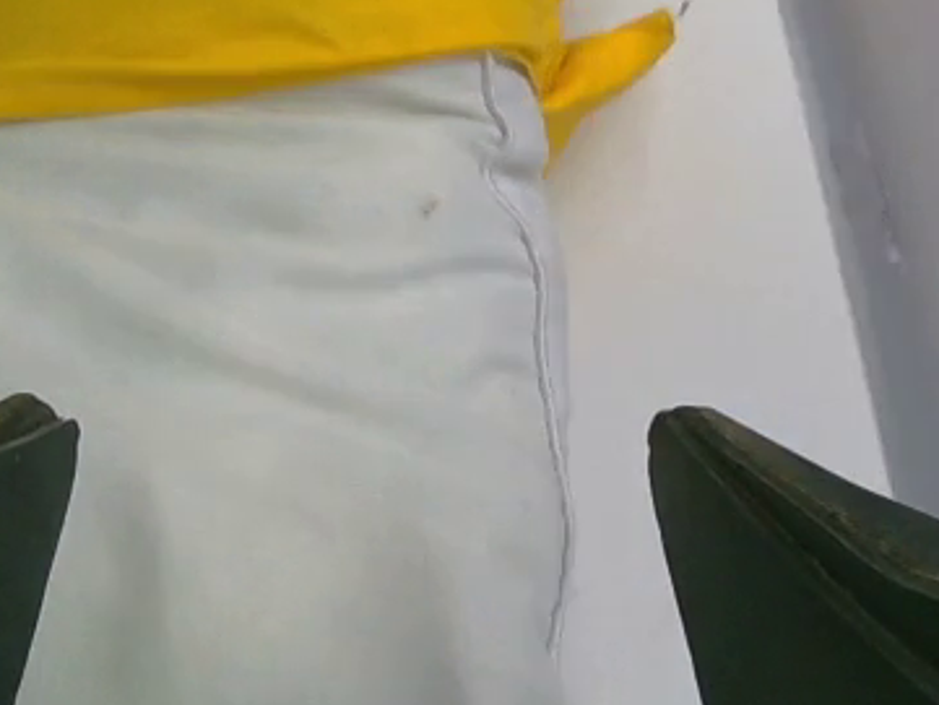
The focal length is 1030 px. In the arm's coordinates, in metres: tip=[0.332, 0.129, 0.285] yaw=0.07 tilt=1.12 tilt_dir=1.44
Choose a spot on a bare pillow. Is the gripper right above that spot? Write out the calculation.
Bare pillow: at (201, 357)
Spot straight below the gripper: (193, 458)
Offset right in the picture: about 0.003 m
Offset up in the picture: about 0.026 m
Picture right, in the arm's axes = (cos(yaw), sin(yaw)) = (cos(0.07), sin(0.07)) = (0.998, 0.070)
Picture up, in the arm's axes = (-sin(yaw), cos(yaw)) = (-0.070, 0.998)
Move = offset right * picture right + offset up * picture up = 0.003 * (0.998, 0.070) + 0.026 * (-0.070, 0.998) = (0.001, 0.026) m
Goal = tip + move = (0.332, 0.129) + (0.001, 0.026) = (0.333, 0.155) m
Length of the move = sqrt(0.001^2 + 0.026^2) = 0.026 m
Lined up (within 0.02 m)? 0.026 >= 0.02, so no
